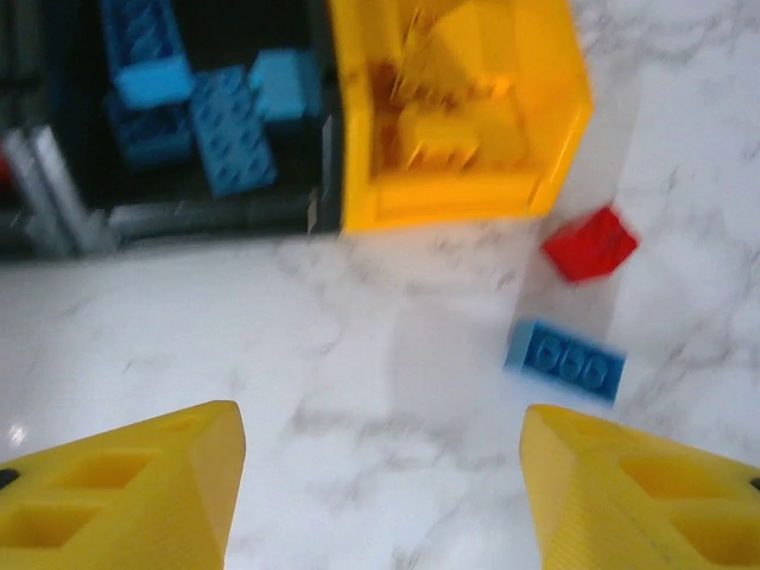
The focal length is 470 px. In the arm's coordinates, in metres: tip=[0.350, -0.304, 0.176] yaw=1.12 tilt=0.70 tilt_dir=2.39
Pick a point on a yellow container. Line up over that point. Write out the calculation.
Yellow container: pixel (487, 71)
Spot straight below the gripper: (309, 379)
Offset right in the image ≈ 0.080 m
Offset up in the image ≈ 0.160 m
Image right, in the arm's axes = (cos(yaw), sin(yaw)) = (cos(1.12), sin(1.12)) = (0.436, 0.900)
Image up, in the arm's axes = (-sin(yaw), cos(yaw)) = (-0.900, 0.436)
Move = offset right × image right + offset up × image up = 0.080 × (0.436, 0.900) + 0.160 × (-0.900, 0.436) = (-0.109, 0.142) m
Goal = tip + move = (0.350, -0.304) + (-0.109, 0.142) = (0.241, -0.162) m
Distance to move = √((-0.109)² + 0.142²) = 0.179 m
Already lined up (within 0.02 m)? 0.179 ≥ 0.02, so no
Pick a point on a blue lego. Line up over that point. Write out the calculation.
Blue lego: pixel (548, 350)
Spot straight below the gripper: (309, 379)
Offset right in the image ≈ 0.133 m
Offset up in the image ≈ 0.018 m
Image right, in the arm's axes = (cos(yaw), sin(yaw)) = (cos(1.12), sin(1.12)) = (0.436, 0.900)
Image up, in the arm's axes = (-sin(yaw), cos(yaw)) = (-0.900, 0.436)
Move = offset right × image right + offset up × image up = 0.133 × (0.436, 0.900) + 0.018 × (-0.900, 0.436) = (0.042, 0.128) m
Goal = tip + move = (0.350, -0.304) + (0.042, 0.128) = (0.392, -0.176) m
Distance to move = √(0.042² + 0.128²) = 0.135 m
Already lined up (within 0.02 m)? 0.135 ≥ 0.02, so no
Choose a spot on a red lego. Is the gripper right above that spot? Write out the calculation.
Red lego: pixel (589, 246)
Spot straight below the gripper: (309, 379)
Offset right in the image ≈ 0.148 m
Offset up in the image ≈ 0.075 m
Image right, in the arm's axes = (cos(yaw), sin(yaw)) = (cos(1.12), sin(1.12)) = (0.436, 0.900)
Image up, in the arm's axes = (-sin(yaw), cos(yaw)) = (-0.900, 0.436)
Move = offset right × image right + offset up × image up = 0.148 × (0.436, 0.900) + 0.075 × (-0.900, 0.436) = (-0.003, 0.166) m
Goal = tip + move = (0.350, -0.304) + (-0.003, 0.166) = (0.347, -0.138) m
Distance to move = √((-0.003)² + 0.166²) = 0.166 m
Lined up (within 0.02 m)? 0.166 ≥ 0.02, so no
